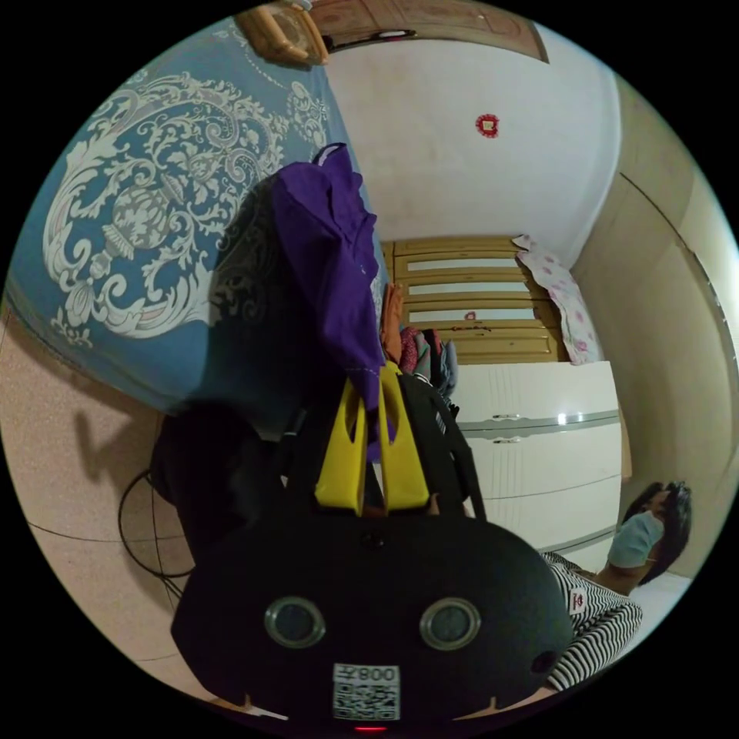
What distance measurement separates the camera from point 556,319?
7.192 feet

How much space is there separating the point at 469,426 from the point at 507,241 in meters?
3.099

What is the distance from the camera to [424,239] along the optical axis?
10.357 ft

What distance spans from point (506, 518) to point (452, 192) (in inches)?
162.92

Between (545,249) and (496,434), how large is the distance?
326.0 centimetres

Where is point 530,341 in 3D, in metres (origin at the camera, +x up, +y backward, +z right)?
(0.439, -2.232, 1.948)

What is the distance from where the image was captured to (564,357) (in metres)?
2.031

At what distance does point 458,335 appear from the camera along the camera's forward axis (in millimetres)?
2515

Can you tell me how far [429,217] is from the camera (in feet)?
9.145

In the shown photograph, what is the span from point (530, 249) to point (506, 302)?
1.303 meters

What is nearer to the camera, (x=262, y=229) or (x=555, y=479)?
(x=262, y=229)

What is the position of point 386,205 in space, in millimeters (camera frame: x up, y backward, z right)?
(2584, -2657, 214)

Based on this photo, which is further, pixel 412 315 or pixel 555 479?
pixel 412 315

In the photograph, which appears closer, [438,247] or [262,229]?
[262,229]

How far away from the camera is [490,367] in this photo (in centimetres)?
221.6

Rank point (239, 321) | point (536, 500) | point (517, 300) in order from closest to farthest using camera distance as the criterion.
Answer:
point (239, 321), point (536, 500), point (517, 300)

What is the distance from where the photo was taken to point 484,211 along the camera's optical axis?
246.6 cm

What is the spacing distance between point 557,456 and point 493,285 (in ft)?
7.705

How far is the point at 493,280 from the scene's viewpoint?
103.68 inches

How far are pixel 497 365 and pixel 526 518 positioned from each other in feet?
5.654

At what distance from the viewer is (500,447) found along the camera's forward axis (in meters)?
1.938

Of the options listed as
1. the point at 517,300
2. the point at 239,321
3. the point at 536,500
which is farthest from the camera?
the point at 517,300

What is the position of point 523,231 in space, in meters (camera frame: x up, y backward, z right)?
(2.433, -2.589, 2.542)
